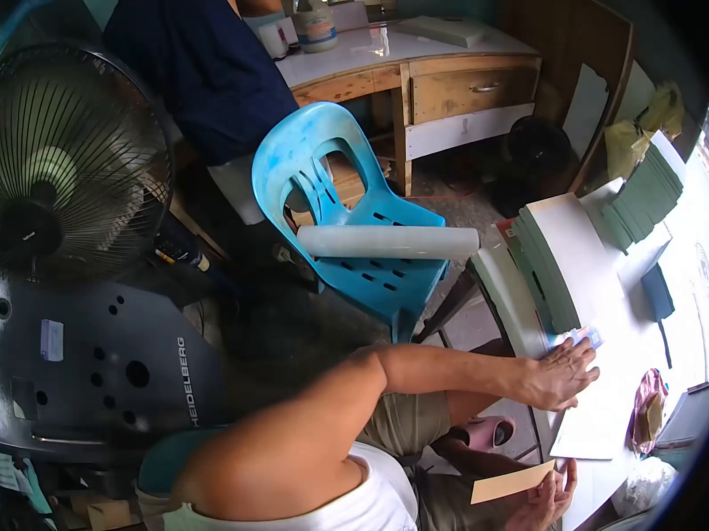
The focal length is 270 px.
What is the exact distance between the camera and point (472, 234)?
0.680 metres

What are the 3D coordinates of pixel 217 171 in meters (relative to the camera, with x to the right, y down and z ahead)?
(-0.380, -0.266, 0.663)

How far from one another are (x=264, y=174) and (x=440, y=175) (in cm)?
111.4

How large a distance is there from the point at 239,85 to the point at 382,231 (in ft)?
1.645

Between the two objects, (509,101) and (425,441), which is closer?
(425,441)

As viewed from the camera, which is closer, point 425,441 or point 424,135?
point 425,441

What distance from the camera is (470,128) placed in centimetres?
107.2

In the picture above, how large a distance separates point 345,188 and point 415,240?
31.78 inches

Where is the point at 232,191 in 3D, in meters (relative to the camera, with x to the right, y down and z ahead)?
(-0.355, -0.217, 0.720)

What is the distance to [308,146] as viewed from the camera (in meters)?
0.629

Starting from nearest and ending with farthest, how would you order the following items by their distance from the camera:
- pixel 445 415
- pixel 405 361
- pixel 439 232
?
pixel 405 361 → pixel 445 415 → pixel 439 232

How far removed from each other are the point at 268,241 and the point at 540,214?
1.146 metres

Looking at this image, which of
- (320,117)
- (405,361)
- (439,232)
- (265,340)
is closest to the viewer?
(405,361)

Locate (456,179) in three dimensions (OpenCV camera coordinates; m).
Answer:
(0.568, -0.458, 1.364)

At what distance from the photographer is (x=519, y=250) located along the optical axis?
40.8 centimetres

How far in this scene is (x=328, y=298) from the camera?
1.190 m

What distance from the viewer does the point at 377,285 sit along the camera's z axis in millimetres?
766

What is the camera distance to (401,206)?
855 mm

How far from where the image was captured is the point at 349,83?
0.750 m

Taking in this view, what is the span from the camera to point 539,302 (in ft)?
1.184

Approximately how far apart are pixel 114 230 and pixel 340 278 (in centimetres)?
59.3

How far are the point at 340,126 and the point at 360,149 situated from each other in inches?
3.85

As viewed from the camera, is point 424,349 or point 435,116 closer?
point 424,349
